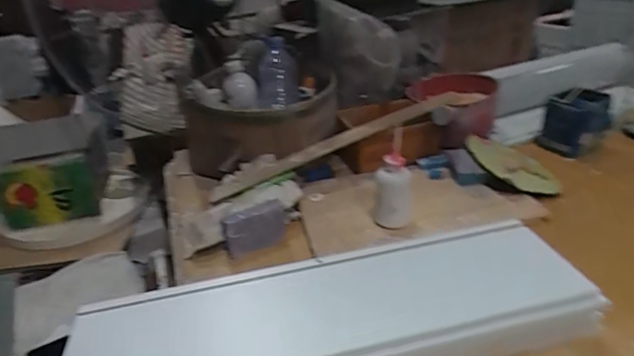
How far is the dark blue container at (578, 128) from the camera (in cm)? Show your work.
Opposite edges: (543, 123), (611, 123)
Real size ≈ 13.8 cm
Apparent size = 611 − 543 = 68 px
Focal length ≈ 440 px
Distance from the camera = focal length × real size / apparent size = 440 × 13.8 / 68 = 89.3 cm
